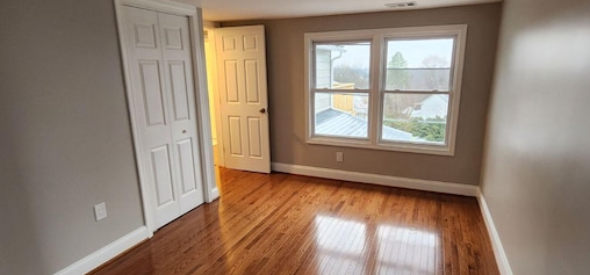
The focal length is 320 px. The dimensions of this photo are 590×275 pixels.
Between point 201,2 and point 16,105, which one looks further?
point 201,2

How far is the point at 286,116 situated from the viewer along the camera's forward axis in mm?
4334

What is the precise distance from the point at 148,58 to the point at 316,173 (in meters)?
2.48

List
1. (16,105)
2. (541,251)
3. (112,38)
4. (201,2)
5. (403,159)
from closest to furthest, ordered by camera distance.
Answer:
1. (541,251)
2. (16,105)
3. (112,38)
4. (201,2)
5. (403,159)

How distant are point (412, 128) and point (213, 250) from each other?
8.41 ft

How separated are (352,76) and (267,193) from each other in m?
1.76

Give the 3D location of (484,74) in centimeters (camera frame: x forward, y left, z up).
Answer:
(320, -195, 64)

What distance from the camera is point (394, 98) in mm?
3724

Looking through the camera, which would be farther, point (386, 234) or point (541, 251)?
point (386, 234)

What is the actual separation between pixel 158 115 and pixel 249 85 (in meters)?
1.56

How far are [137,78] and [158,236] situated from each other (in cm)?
139

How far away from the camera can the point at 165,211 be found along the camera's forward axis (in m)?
3.07

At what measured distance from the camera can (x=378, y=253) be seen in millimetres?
2490

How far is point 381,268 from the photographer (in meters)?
2.29

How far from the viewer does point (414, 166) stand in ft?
12.3

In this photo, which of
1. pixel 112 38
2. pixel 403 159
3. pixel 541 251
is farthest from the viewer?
pixel 403 159

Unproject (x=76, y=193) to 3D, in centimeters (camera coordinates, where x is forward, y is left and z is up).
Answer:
(228, 151, -39)

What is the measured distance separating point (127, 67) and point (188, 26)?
32.6 inches

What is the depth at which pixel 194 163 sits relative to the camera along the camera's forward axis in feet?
11.0

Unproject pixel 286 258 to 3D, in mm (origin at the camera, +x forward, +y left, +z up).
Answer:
(2466, 64, -938)

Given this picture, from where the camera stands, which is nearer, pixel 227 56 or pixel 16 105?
pixel 16 105

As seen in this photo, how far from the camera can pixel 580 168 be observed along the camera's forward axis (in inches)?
48.2

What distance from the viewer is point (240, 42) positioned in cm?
415
